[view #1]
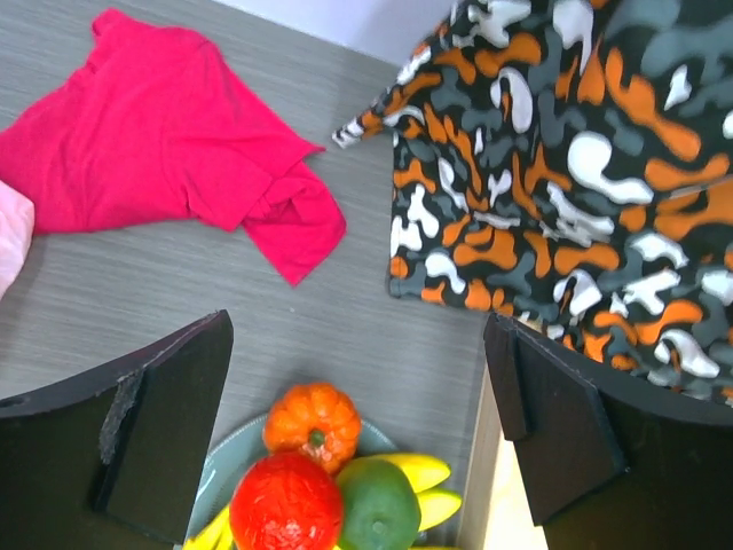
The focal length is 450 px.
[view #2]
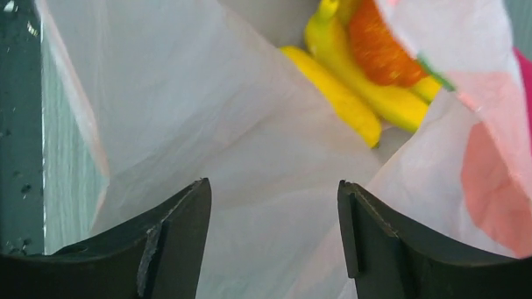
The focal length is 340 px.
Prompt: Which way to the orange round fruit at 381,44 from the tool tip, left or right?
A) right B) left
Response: A)

